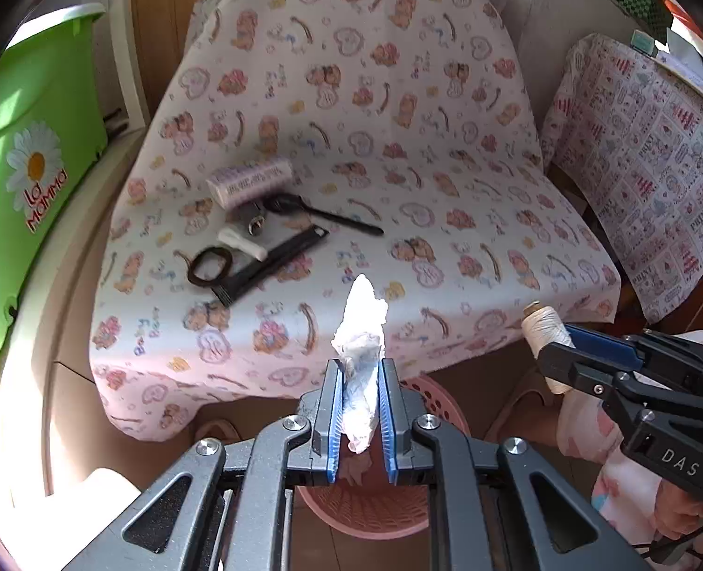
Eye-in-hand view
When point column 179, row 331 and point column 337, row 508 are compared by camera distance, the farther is point column 337, row 508.
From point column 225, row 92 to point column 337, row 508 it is 53.9 centimeters.
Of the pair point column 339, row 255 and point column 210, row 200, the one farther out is point column 210, row 200.
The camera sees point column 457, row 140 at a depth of 35.2 centimeters.
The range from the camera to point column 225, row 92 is 23.3 centimeters.
